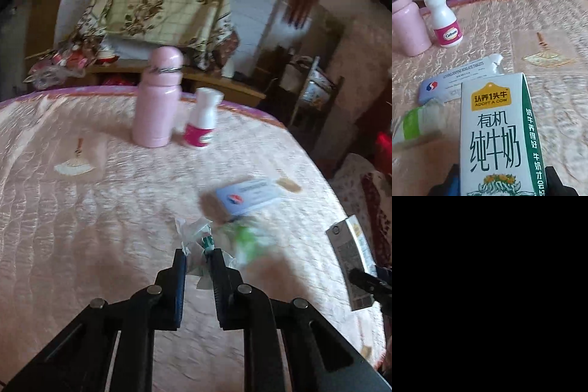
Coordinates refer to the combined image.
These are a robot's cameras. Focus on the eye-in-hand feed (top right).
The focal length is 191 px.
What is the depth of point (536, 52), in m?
0.281
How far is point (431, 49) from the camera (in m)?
0.360
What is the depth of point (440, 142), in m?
0.215
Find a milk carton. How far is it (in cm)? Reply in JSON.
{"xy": [502, 164], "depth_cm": 10.1}
